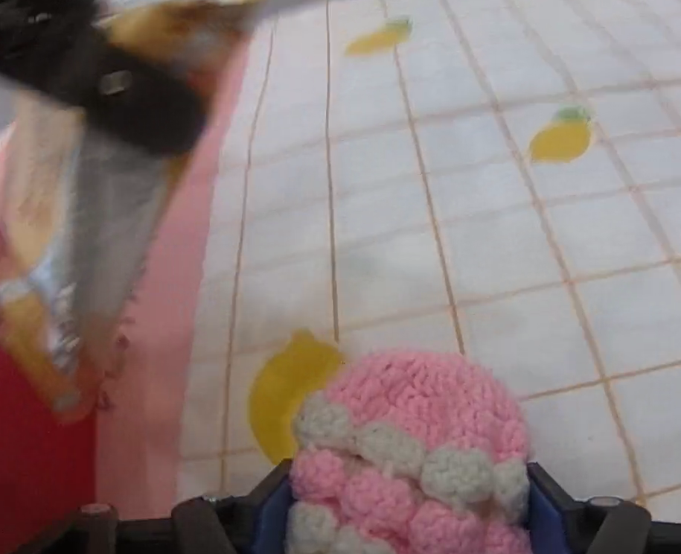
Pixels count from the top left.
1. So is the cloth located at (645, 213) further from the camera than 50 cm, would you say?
no
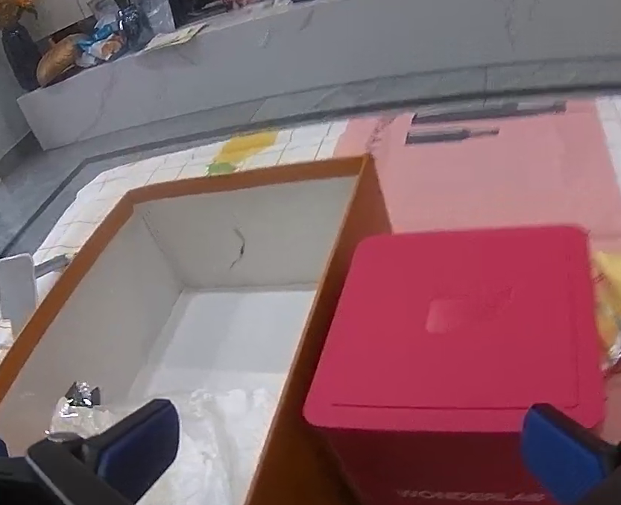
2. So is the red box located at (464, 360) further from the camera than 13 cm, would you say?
yes
